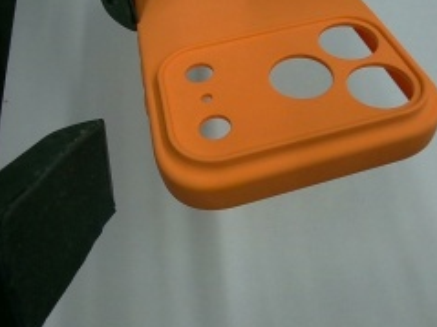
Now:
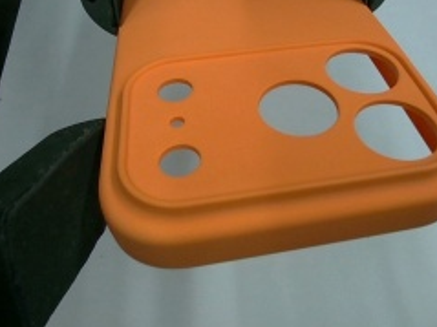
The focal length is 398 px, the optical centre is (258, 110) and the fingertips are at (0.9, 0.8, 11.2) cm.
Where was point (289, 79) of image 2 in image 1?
[290, 54]
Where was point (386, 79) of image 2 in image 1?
[369, 46]
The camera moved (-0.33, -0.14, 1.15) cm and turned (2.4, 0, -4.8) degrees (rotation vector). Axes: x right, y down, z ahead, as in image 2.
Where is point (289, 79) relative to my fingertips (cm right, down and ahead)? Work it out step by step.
In image 1: (290, 54)
Lens distortion: small
With the camera's turn undone = (290, 54) rotated by (-2.4, 0, 4.8) degrees = (294, 74)
Parallax in x = 294 - 289 = 5 px, too small to triangulate
Estimated depth ≈ 8.2 cm
Right of the camera = (x - centre x) * depth / focal length = (289 - 258) * 8.2 / 398 = 0.6 cm
Down from the camera = (y - centre y) * depth / focal length = (79 - 110) * 8.2 / 398 = -0.6 cm
Offset = (right, down, depth) - fingertips = (0.6, -0.6, 8.2) - (0.9, 0.8, 11.2) = (-0.3, -1.4, -3.0) cm
Between the fingers? no
